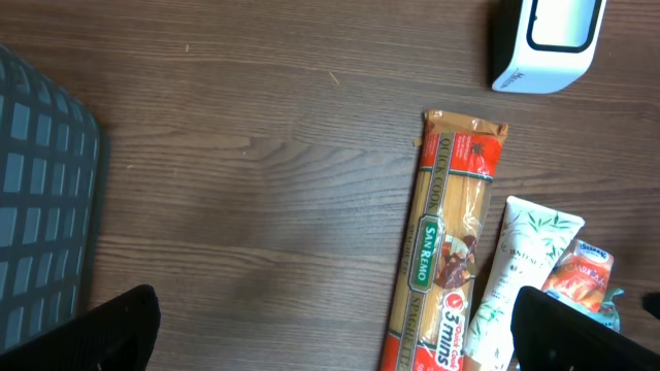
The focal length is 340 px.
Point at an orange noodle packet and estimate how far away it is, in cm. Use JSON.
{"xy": [464, 139], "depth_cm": 35.8}
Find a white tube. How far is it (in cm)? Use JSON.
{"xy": [539, 228], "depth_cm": 35.4}
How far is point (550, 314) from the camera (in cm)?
7.7
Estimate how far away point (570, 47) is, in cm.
34.9
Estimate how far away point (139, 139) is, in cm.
37.4
